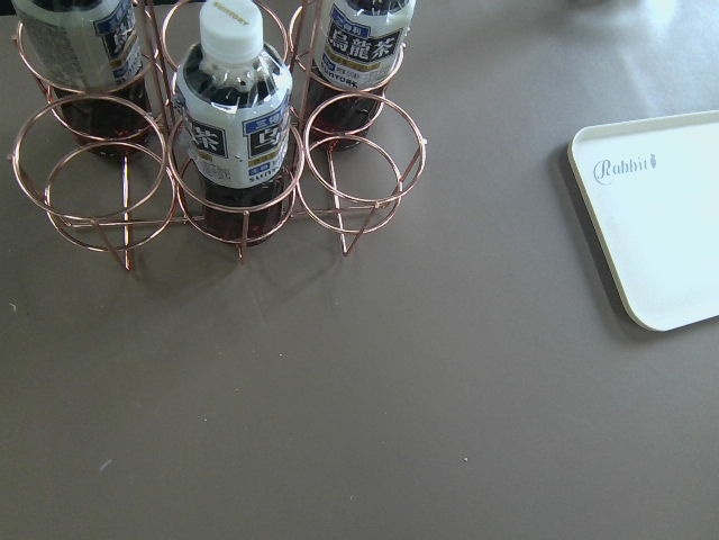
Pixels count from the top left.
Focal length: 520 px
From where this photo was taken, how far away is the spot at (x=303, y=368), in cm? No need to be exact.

It's 43 cm away.

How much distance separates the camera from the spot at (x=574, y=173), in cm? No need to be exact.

About 55 cm from the camera.

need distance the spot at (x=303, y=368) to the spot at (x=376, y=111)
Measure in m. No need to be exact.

Straight line: 0.24 m.

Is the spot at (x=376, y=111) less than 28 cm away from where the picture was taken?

Nope.

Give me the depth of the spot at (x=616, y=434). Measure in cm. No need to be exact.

48 cm.

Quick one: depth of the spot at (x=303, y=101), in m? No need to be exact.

It's 0.46 m away.

